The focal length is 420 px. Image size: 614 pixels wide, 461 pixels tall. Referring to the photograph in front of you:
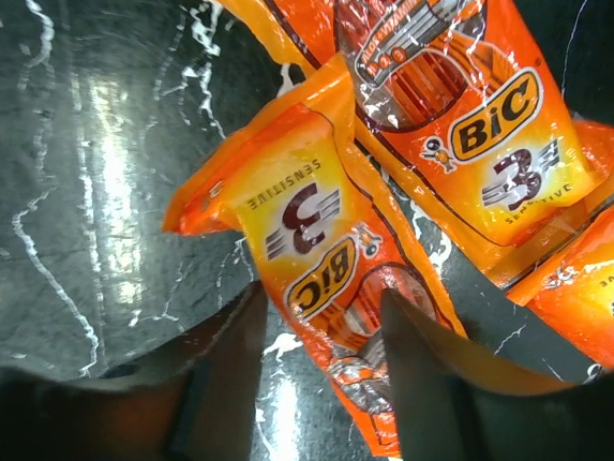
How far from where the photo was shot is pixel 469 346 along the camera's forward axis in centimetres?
8.8

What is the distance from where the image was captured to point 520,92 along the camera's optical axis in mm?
124

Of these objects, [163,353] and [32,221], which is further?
[32,221]

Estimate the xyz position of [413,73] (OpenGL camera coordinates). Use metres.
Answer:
(0.032, 0.047, -0.125)

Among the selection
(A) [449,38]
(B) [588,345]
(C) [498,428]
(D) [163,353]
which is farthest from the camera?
(B) [588,345]

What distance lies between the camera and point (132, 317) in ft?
0.566

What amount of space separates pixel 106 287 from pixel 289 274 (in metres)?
0.086

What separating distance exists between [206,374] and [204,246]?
9.1 centimetres

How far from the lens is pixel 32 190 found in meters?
0.153

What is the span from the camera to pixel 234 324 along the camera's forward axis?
0.105 m

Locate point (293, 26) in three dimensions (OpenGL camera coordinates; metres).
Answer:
(-0.004, 0.058, -0.120)

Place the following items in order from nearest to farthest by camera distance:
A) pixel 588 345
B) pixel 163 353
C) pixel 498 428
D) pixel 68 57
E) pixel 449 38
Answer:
pixel 498 428, pixel 163 353, pixel 449 38, pixel 68 57, pixel 588 345

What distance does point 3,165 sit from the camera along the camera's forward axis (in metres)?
0.149

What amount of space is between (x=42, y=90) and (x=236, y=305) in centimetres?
9.7

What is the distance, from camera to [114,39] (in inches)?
5.46

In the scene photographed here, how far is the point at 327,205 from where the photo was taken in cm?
12.5

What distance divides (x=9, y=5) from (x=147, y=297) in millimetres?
106

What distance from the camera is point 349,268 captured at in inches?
5.12

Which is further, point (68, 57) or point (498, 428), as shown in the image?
point (68, 57)

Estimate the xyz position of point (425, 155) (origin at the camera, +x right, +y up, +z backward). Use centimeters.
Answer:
(4.0, 2.5, -14.2)

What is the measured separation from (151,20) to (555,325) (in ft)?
0.605

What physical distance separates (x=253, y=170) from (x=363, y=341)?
6.5cm
